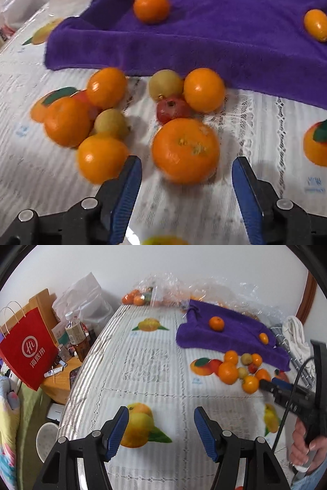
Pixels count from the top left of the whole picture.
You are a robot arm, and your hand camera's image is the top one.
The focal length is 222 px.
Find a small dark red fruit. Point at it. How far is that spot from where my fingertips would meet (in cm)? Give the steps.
Where the fingertips would meet: at (188, 166), depth ≈ 12.9 cm
Small dark red fruit: at (172, 110), depth ≈ 14.9 cm
Ahead = object depth − fingertip depth = 14.9 − 12.9 = 2.0 cm
Right of the fingertips ≈ -1.1 cm
Down from the fingertips ≈ -3.3 cm
Distance = √(ahead² + right² + down²) = √(2.0² + (-1.1)² + (-3.3)²) = 4.0 cm
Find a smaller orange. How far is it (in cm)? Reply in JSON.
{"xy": [102, 159], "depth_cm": 12.2}
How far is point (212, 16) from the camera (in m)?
0.25
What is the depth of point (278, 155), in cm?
14.2
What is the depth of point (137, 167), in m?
0.11
